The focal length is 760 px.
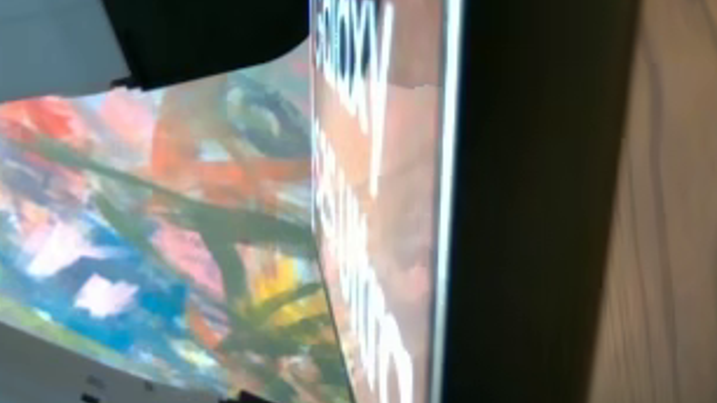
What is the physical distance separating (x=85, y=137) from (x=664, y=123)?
807 mm

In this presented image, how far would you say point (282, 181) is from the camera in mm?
1031

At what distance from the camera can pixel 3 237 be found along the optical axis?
1197 millimetres

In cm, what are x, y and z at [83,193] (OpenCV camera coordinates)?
(-39.1, -1.0, 109.2)

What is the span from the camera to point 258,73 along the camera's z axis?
0.901 metres

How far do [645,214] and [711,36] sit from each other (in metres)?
0.092

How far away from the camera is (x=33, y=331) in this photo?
1.401 m

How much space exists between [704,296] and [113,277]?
1.084 metres

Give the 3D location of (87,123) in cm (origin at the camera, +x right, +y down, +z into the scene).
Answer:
(-34.8, -9.9, 99.3)

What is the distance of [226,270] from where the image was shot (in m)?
1.196

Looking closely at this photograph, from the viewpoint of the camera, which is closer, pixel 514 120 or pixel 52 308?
pixel 514 120

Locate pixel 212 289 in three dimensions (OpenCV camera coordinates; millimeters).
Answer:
(-238, 145, 1240)

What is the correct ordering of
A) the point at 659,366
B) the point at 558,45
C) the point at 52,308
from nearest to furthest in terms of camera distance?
the point at 558,45
the point at 659,366
the point at 52,308

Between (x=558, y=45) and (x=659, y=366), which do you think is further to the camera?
(x=659, y=366)

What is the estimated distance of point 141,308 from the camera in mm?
1305

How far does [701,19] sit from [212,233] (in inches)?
33.47

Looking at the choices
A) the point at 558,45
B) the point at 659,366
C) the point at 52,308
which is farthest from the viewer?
the point at 52,308

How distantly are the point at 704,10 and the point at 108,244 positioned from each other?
3.222ft

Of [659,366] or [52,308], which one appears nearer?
[659,366]

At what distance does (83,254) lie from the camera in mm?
1206

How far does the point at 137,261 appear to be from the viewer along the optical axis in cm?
120.7

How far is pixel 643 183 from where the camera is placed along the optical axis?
388 millimetres

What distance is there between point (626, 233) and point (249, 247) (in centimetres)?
81.6
